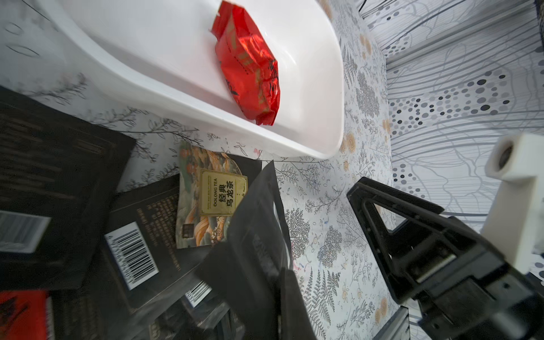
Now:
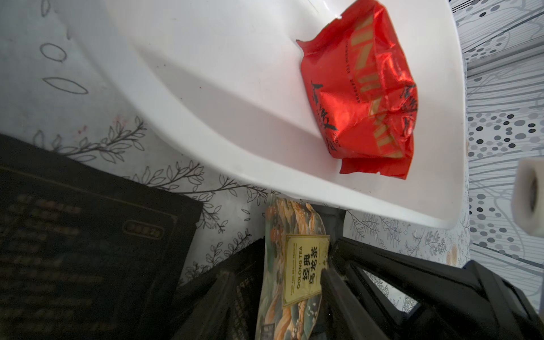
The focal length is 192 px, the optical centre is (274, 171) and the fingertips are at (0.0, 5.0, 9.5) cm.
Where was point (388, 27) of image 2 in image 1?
[249, 20]
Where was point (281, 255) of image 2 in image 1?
[196, 182]
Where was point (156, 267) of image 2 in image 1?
[100, 170]
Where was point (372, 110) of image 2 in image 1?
[256, 79]
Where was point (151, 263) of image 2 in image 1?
[95, 167]
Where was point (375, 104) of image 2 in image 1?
[257, 75]
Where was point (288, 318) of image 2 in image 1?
[206, 224]
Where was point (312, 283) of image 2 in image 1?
[230, 206]
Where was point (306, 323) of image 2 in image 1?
[226, 231]
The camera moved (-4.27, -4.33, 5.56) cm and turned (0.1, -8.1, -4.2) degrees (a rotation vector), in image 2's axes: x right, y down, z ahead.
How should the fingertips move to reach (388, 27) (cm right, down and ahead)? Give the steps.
In image 1: (249, 20)
Lens distortion: small
Without the rotation = (249, 20) rotated by (-0.1, 8.1, 4.2) degrees = (287, 21)
Shift in x = 287 - 388 = -101 px
Pixels from centre = 287 - 274 = 13 px
Depth = (focal length * move right - pixels from centre * move ahead) / shift = (192 * (-4.27) - 13 * 5.56) / (-101) = (-819.84 - 72.28) / (-101) = -892.12 / (-101) = 8.8 cm
Right of the camera ~ 5.3 cm
Down from the camera ~ -6.2 cm
From the fingertips = (right, down, depth) - fingertips = (5.3, -6.2, 8.8) - (0.0, 5.0, 9.5) = (5.3, -11.2, -0.7) cm
Between the fingers? no
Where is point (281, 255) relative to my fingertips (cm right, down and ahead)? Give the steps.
In image 1: (196, 182)
Lens distortion: small
Without the rotation = (196, 182) rotated by (-0.1, 8.1, 4.2) degrees = (225, 177)
Shift in y = 177 - 255 = -78 px
Pixels from centre = 177 - 171 = 6 px
Depth = (focal length * move down - pixels from centre * move ahead) / shift = (192 * (-4.33) - 6 * 5.56) / (-78) = (-831.36 - 33.36) / (-78) = -864.72 / (-78) = 11.1 cm
Right of the camera ~ 0.4 cm
Down from the camera ~ 4.6 cm
From the fingertips = (right, down, depth) - fingertips = (0.4, 4.6, 11.1) - (0.0, 5.0, 9.5) = (0.4, -0.4, 1.6) cm
Between the fingers? no
